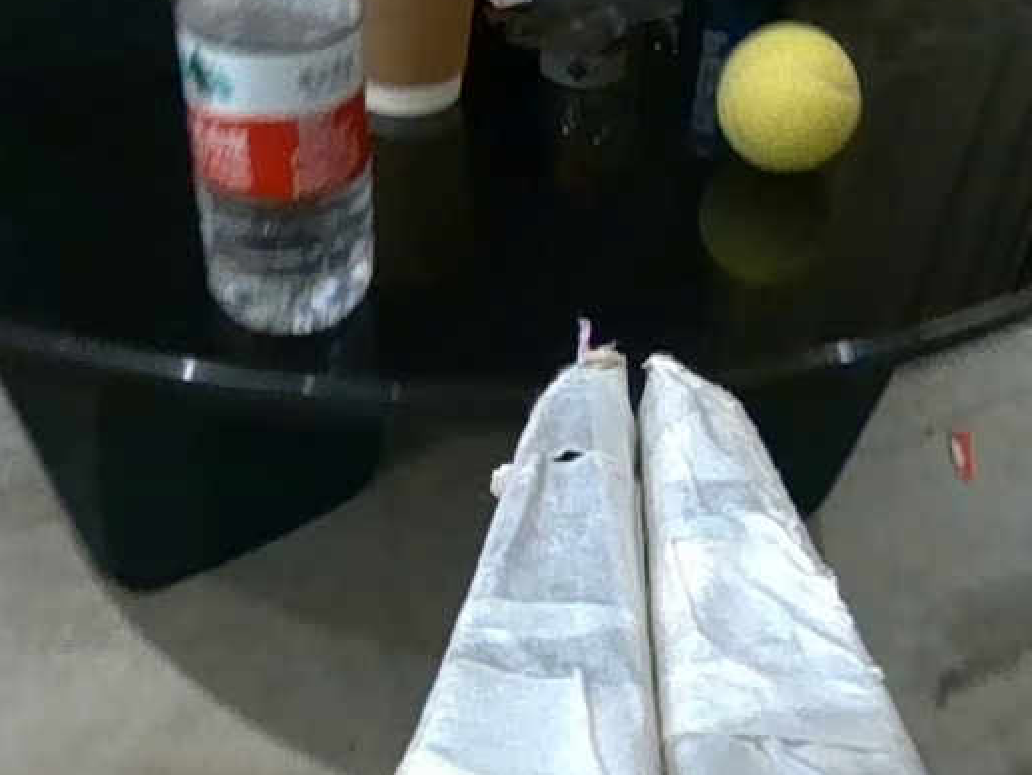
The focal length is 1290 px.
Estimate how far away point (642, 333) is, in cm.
52.0
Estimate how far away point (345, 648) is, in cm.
94.2
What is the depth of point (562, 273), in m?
0.551
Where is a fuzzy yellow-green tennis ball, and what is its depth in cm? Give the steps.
Pixel: (785, 82)
Opposite edges: (788, 22), (788, 172)
Size in the image = 172 - 22 = 150 px
Actual size: about 6.8 cm
Depth = focal length * actual size / size in the image = 1290 * 6.8 / 150 = 58.5 cm
